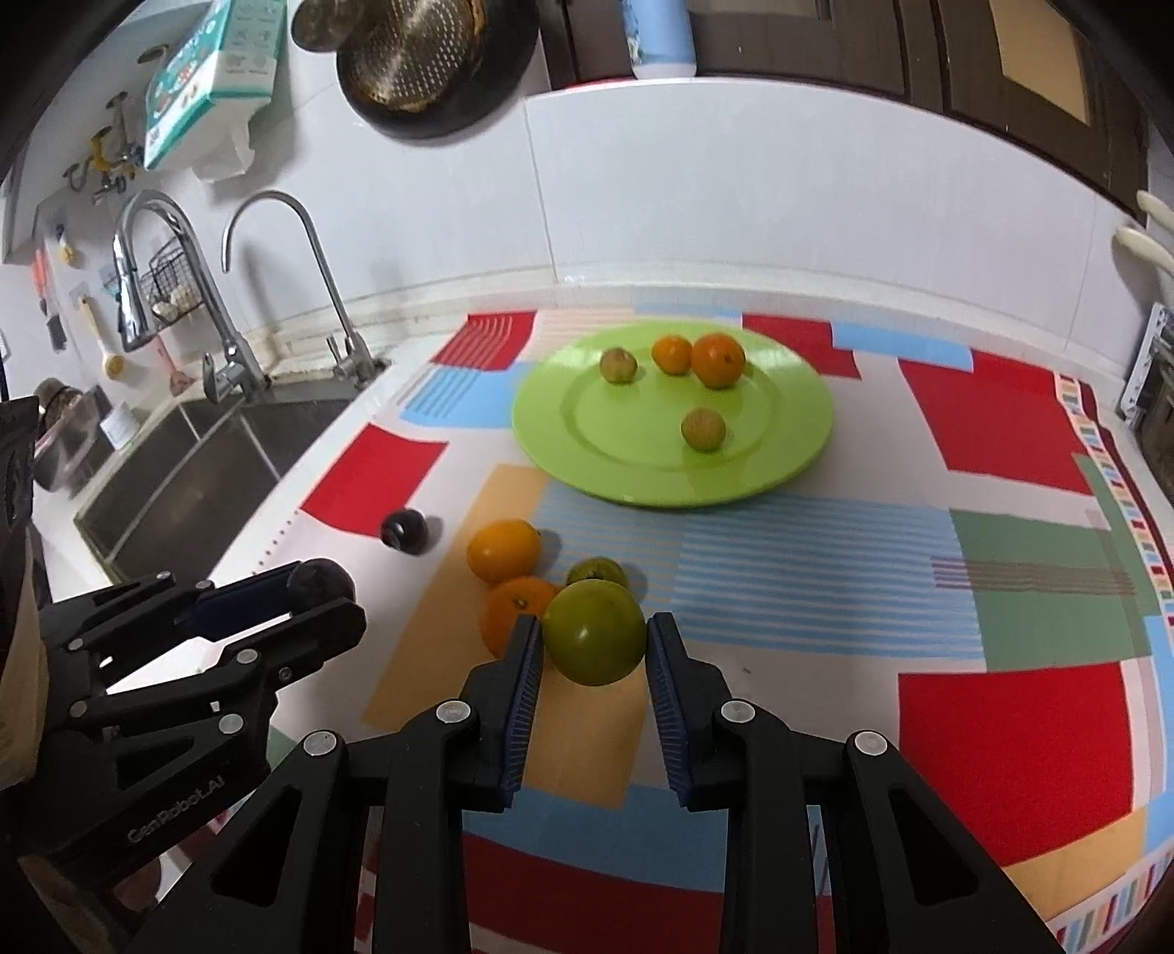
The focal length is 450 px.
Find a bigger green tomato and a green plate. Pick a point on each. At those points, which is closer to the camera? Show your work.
Bigger green tomato: pixel (593, 641), depth ≈ 10.3 cm
Green plate: pixel (792, 434), depth ≈ 25.3 cm
Compare the depths: 10.3 < 25.3
Answer: bigger green tomato
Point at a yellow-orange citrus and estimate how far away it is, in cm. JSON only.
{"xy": [502, 549], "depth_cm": 20.8}
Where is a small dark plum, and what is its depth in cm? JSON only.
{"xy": [401, 530], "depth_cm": 23.4}
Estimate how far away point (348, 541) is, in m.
0.259
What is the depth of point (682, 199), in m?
0.330
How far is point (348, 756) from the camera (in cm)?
6.2
